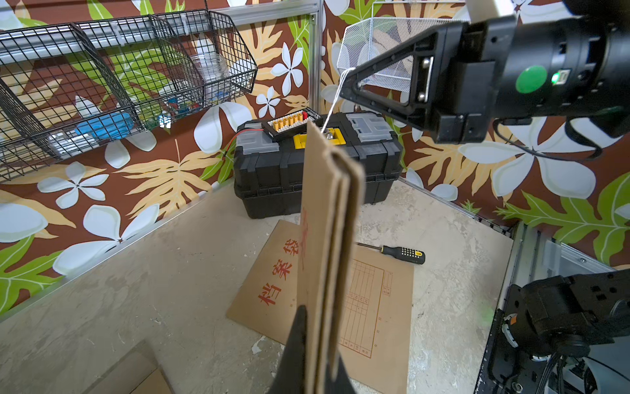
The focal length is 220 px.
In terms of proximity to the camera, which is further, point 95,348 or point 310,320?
point 95,348

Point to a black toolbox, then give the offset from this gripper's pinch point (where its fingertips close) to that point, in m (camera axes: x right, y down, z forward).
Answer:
[272, 176], offset (-0.091, -0.087, 0.404)

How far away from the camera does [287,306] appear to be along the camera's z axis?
444 mm

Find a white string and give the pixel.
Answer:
(336, 98)

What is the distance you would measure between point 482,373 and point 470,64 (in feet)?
1.57

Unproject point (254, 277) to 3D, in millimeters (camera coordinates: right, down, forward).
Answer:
(-129, 173, 484)

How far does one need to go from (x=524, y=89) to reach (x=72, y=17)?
23.35 inches

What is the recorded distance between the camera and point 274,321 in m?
0.42

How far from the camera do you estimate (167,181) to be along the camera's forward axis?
588 millimetres

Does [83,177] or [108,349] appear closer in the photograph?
[108,349]

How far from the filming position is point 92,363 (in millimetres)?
378

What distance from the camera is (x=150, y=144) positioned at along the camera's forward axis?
1.709ft

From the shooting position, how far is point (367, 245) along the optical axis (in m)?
0.54

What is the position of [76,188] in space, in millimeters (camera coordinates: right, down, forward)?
(-487, -9, 454)

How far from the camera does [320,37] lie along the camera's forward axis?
732mm

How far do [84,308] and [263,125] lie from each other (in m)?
0.51

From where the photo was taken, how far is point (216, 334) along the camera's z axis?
1.343ft

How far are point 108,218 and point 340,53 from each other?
0.68 m

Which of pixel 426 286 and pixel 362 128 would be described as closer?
pixel 426 286
